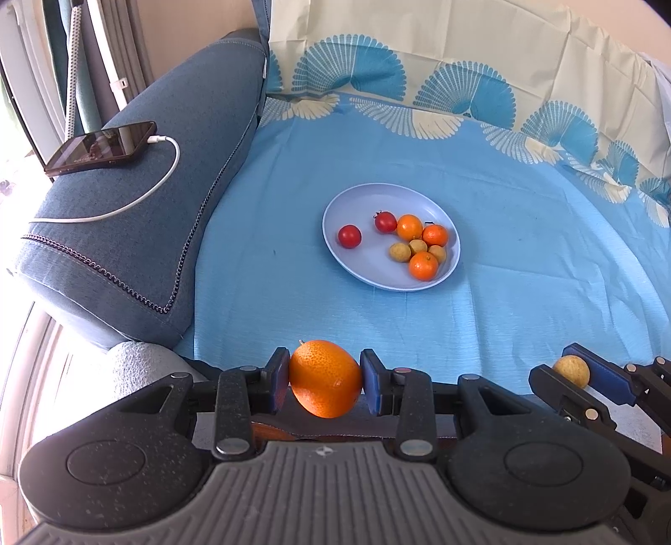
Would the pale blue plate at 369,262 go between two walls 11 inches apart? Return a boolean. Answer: true
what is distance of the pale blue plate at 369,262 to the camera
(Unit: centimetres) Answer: 40.8 centimetres
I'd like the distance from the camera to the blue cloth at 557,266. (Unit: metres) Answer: 0.430 metres
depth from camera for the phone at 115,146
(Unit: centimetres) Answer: 27.3 centimetres
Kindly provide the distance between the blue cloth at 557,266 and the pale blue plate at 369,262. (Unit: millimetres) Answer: 342 millimetres
